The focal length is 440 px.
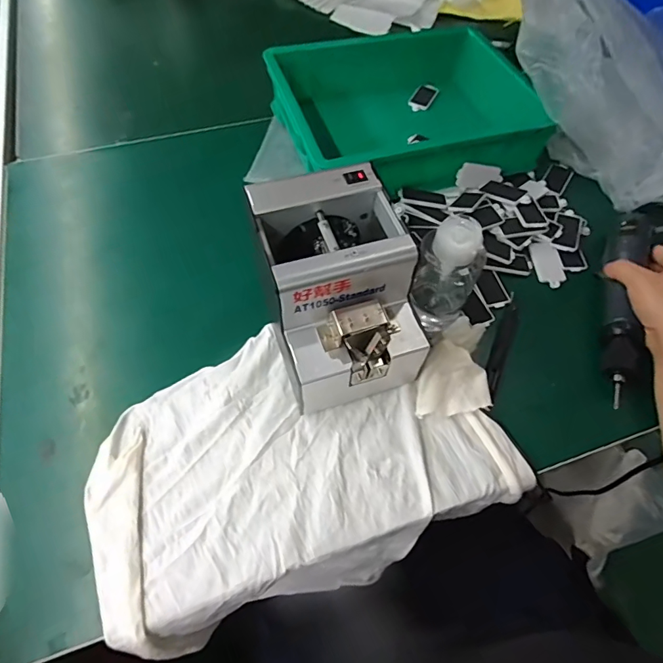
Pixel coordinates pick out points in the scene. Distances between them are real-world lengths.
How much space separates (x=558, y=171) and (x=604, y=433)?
15.42 inches

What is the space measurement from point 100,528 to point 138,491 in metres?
0.04

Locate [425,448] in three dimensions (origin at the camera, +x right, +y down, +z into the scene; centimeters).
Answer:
(9.2, 11.4, 42.9)

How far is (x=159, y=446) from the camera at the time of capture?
419mm

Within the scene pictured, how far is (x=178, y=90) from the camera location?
729 millimetres

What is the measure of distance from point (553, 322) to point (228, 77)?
630mm

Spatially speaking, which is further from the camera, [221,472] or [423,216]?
[423,216]

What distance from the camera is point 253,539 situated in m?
0.38

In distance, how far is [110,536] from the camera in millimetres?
374

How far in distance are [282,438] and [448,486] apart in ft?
0.54

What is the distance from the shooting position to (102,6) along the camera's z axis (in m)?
0.94

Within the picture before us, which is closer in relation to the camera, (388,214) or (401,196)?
(388,214)

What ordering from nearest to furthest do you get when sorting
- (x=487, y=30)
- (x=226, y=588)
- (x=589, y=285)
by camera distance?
1. (x=226, y=588)
2. (x=589, y=285)
3. (x=487, y=30)

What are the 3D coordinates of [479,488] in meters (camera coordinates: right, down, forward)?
(0.138, 0.146, 0.409)

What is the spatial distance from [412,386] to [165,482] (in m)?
0.26

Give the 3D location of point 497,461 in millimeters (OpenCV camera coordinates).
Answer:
(158, 123, 417)

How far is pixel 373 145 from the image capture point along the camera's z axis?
2.079 ft

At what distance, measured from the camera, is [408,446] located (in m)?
0.43

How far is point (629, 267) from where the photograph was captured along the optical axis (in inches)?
18.47

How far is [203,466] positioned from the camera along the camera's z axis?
41.4cm

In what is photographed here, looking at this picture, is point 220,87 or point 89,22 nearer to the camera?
point 220,87

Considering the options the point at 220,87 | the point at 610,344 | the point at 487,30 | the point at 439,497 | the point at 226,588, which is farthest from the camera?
the point at 487,30

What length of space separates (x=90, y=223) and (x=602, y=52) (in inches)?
26.29
